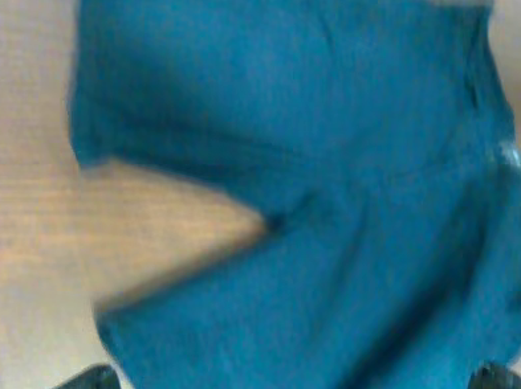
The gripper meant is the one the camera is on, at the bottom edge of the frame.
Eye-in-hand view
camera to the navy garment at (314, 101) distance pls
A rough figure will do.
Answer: approx. 45 cm
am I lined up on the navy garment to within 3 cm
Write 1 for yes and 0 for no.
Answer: 1
